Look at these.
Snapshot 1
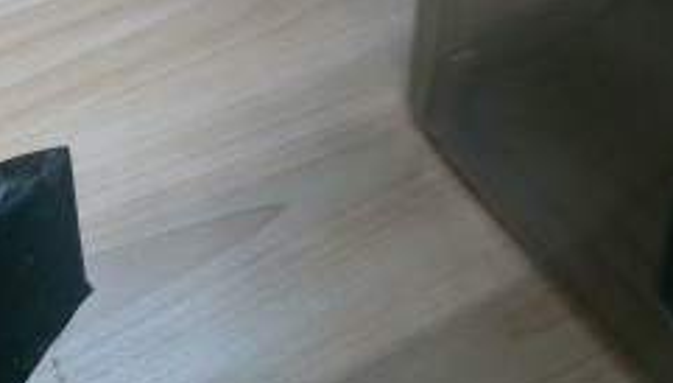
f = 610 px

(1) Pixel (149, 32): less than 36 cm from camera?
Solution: yes
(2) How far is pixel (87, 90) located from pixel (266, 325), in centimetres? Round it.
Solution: Looks like 9 cm.
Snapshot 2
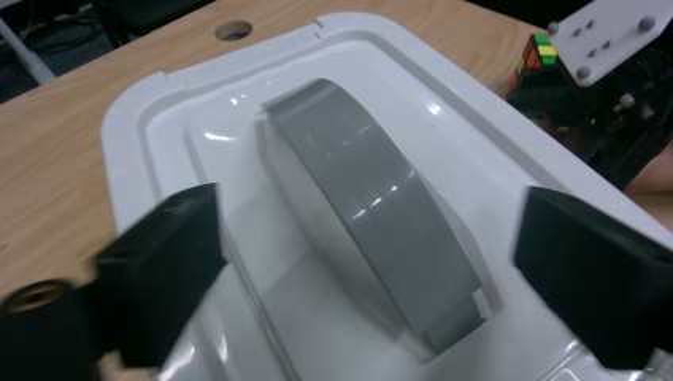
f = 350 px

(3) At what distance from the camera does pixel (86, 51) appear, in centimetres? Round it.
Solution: It's roughly 157 cm from the lens.
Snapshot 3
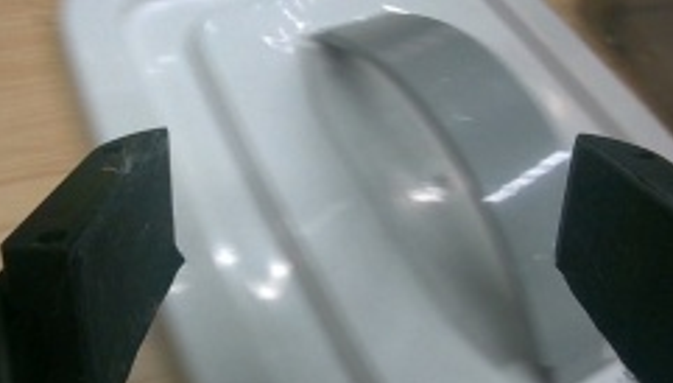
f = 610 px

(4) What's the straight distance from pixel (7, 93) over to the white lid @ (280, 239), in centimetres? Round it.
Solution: Around 9 cm, point to point.
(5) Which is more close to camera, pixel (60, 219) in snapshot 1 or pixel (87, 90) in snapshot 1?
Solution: The nearer one is pixel (60, 219) in snapshot 1.
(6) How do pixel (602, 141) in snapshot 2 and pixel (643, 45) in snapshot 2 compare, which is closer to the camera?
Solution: That would be pixel (643, 45) in snapshot 2.
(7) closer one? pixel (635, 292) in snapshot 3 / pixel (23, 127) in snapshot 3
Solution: Pixel (635, 292) in snapshot 3 is in front.
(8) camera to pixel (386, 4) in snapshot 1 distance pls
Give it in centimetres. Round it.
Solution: The camera is 20 cm from pixel (386, 4) in snapshot 1.
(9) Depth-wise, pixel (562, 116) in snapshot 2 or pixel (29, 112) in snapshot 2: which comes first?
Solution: It looks like pixel (562, 116) in snapshot 2 is nearer.
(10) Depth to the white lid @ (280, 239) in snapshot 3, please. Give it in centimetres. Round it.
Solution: Approximately 17 cm.
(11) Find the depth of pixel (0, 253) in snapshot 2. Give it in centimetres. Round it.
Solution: The depth is 28 cm.
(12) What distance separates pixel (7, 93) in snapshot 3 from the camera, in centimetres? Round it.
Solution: 17 cm.
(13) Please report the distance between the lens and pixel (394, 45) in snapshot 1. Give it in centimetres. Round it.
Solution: I'd say 19 cm.
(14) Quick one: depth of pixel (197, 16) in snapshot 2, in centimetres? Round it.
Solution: The depth is 48 cm.
